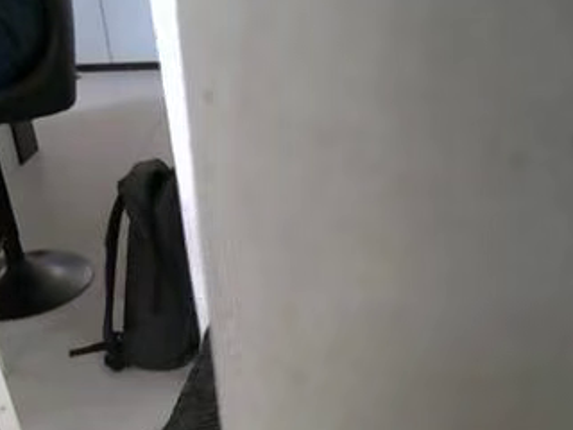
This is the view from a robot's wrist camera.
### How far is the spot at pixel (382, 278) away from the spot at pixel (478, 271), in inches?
~0.3 inches

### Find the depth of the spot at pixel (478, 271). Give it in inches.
It's about 2.0 inches away.

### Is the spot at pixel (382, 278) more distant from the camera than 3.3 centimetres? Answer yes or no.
Yes.

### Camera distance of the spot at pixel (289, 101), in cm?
The spot at pixel (289, 101) sits about 5.2 centimetres away.

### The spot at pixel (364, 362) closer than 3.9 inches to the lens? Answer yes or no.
Yes.

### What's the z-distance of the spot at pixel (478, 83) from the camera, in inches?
Approximately 1.8 inches.

